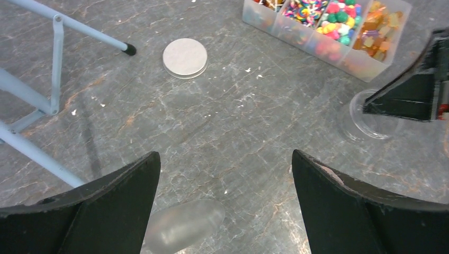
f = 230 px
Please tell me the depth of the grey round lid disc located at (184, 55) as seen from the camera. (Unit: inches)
It's 16.8 inches away.
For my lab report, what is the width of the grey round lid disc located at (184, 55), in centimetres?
Just about 8.2 centimetres.
